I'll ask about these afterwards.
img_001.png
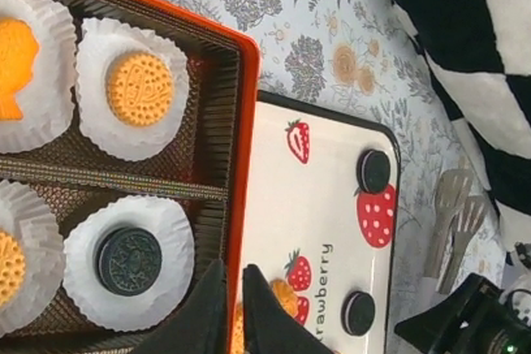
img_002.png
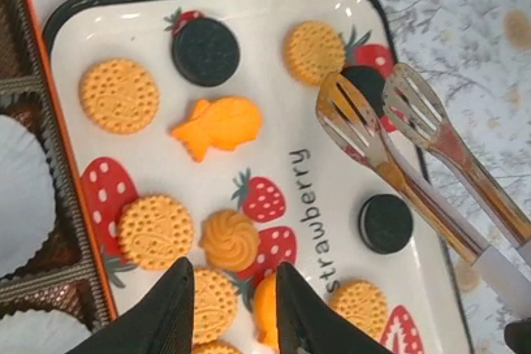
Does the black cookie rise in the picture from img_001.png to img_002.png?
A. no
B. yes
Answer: B
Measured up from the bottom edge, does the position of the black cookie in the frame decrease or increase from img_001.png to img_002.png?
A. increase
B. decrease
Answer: A
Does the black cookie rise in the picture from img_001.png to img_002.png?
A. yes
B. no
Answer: A
